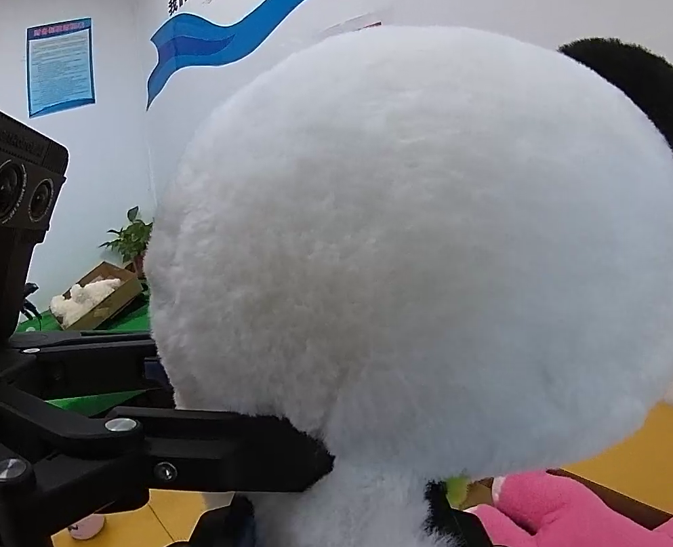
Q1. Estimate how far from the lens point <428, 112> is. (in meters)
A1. around 0.073 m

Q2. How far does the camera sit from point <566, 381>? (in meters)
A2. around 0.076 m

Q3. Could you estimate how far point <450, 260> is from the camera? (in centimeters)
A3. around 7.3 cm

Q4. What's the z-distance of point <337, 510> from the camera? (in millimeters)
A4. around 81 mm

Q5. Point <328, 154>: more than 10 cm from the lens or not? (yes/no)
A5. no

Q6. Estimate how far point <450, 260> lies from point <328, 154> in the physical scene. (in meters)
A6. around 0.031 m

